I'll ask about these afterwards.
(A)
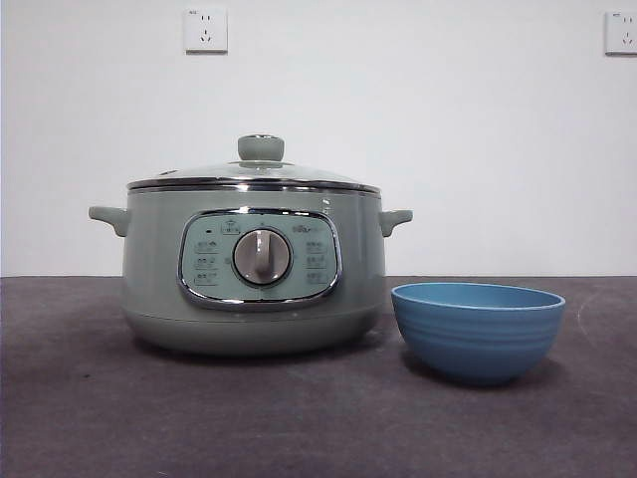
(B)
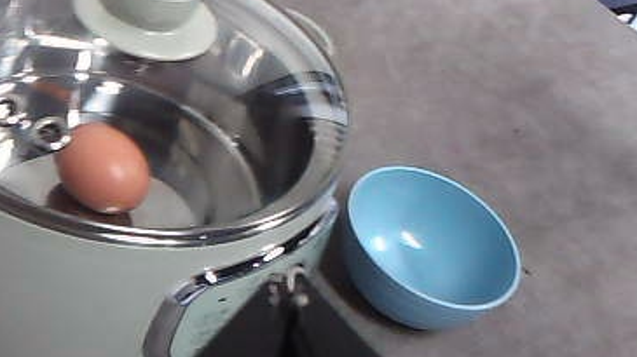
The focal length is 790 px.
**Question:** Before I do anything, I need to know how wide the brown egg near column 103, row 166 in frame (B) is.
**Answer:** 50 mm

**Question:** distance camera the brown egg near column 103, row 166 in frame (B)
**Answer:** 420 mm

